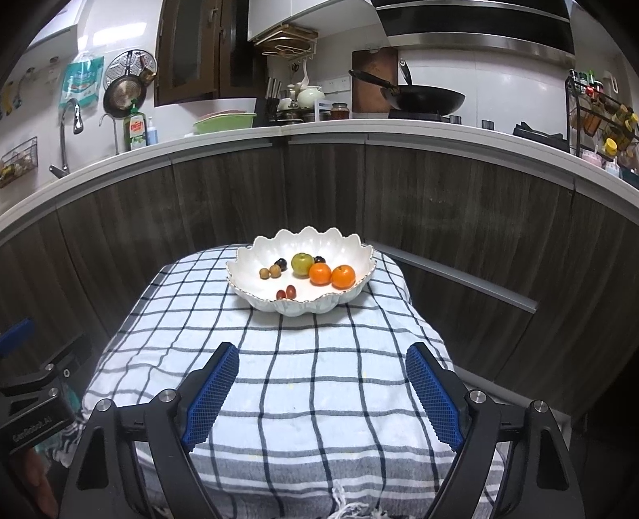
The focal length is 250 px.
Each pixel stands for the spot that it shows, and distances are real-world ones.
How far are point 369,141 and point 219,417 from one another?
732 millimetres

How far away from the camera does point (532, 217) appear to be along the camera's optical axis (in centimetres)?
41.5

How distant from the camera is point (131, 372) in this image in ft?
0.92

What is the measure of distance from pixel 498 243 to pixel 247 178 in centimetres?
82.7

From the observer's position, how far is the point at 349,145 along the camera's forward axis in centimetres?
71.1

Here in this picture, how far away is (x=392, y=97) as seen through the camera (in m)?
0.72

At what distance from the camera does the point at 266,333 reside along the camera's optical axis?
1.257 feet

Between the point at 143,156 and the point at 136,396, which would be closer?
the point at 136,396

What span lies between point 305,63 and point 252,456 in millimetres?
1662

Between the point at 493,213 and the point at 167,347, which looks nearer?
the point at 167,347

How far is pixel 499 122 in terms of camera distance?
2.372 feet

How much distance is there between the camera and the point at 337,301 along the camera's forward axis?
38.2 cm

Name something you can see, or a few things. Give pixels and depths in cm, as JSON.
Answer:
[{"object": "green apple", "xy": [302, 263], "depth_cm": 49.8}, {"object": "white scalloped bowl", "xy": [254, 262], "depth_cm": 53.0}]

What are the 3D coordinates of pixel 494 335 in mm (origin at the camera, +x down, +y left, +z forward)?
(216, -518, 577)

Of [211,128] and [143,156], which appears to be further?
[211,128]

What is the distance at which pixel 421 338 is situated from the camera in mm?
342

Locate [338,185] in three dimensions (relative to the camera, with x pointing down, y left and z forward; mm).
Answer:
(-247, -62, 800)

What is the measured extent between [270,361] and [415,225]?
53.8 cm
